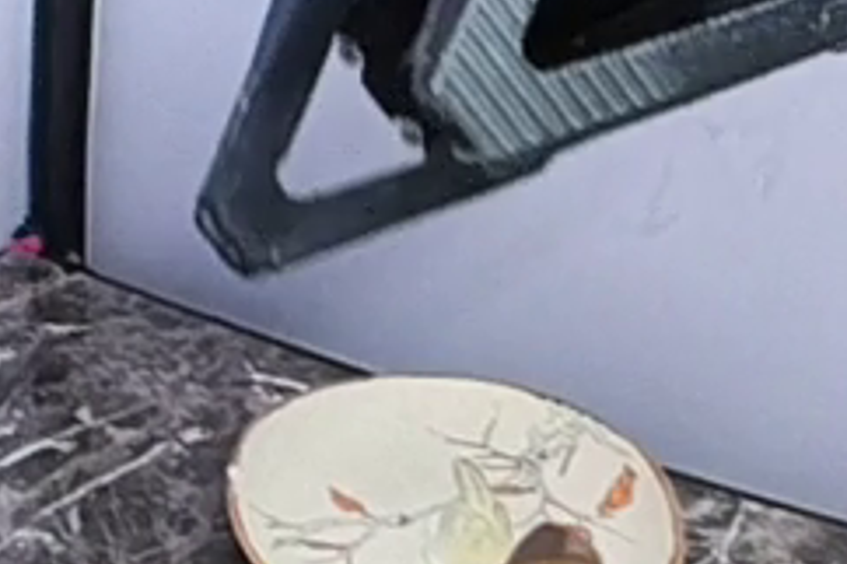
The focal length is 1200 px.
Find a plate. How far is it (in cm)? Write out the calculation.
Location: (379, 492)
Endpoints: (229, 509), (677, 509)
Size in the image = 677 - 229 = 448 px
True size: about 19.3 cm
Distance from the camera = focal length * true size / size in the image = 1200 * 19.3 / 448 = 51.7 cm
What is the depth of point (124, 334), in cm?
63.6
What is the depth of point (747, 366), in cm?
64.9
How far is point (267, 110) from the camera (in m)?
0.198
